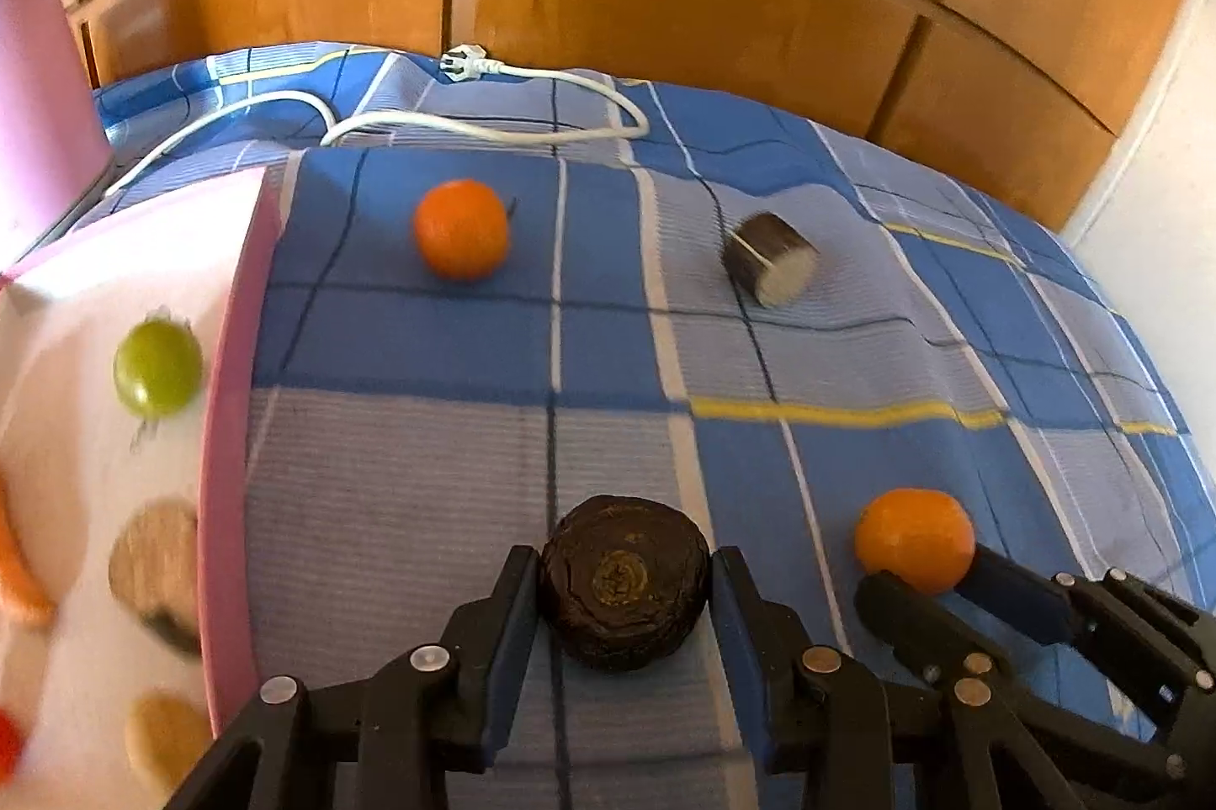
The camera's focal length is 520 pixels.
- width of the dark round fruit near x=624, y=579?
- I'd estimate 1.4 inches.
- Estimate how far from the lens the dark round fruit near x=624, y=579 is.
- Close to 4.2 inches.
